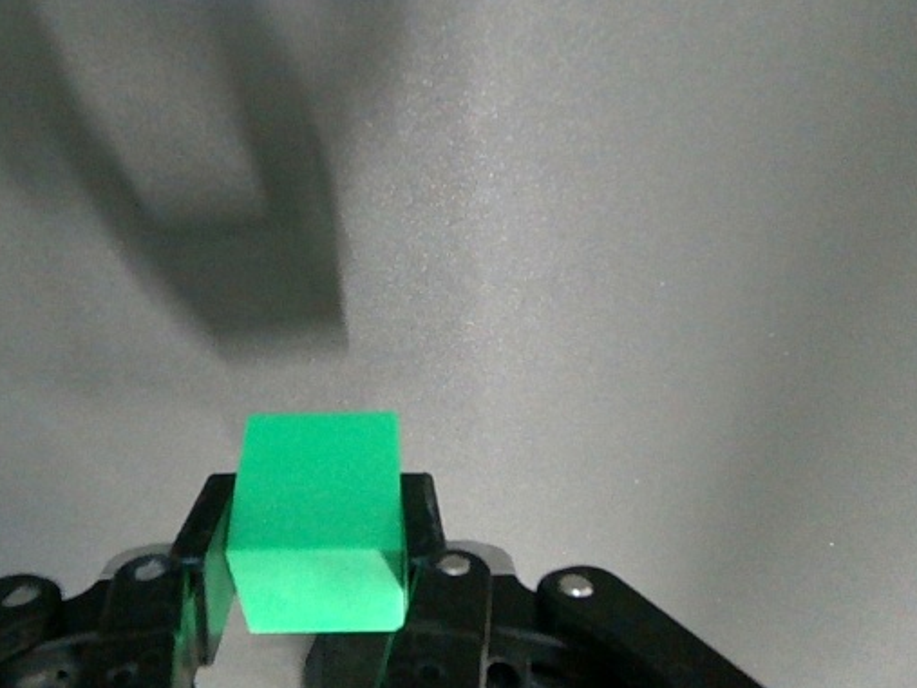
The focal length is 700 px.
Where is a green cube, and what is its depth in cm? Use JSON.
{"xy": [317, 515], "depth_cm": 14.0}
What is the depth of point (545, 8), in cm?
14.0
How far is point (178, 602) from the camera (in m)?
0.11
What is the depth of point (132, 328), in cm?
18.5
